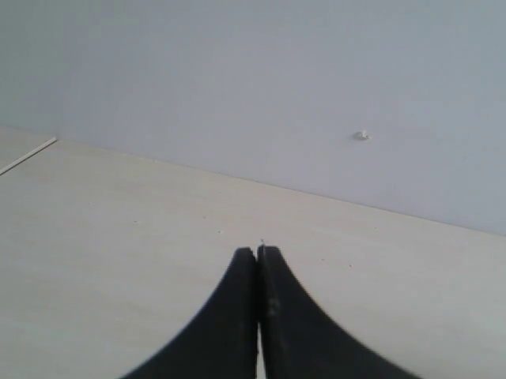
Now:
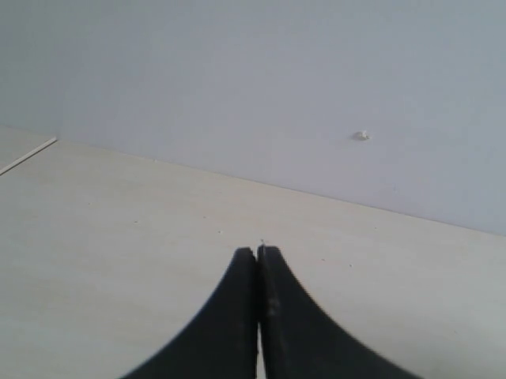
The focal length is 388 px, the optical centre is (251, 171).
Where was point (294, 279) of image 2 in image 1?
on the gripper
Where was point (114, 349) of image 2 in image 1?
[113, 349]
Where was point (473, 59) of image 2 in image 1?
[473, 59]
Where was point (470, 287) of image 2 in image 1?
[470, 287]
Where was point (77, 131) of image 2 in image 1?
[76, 131]
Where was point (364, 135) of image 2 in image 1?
[363, 135]
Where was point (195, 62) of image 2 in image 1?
[195, 62]
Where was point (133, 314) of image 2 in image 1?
[132, 315]
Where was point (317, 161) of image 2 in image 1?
[317, 161]
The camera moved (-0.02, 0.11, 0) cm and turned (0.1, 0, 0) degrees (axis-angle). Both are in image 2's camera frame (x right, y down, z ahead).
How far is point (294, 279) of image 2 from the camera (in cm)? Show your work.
Same point in image 1: it moves with the camera, so can't triangulate
Depth ~ 9.4 cm
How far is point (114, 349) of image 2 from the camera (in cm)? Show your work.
Same point in image 1: (113, 349)
Lens distortion: small
With the camera's turn undone = (113, 349) rotated by (-0.1, 0, 0) degrees = (113, 350)
Parallax in x = 113 - 114 = -1 px, too small to triangulate
Depth ~ 33.1 cm
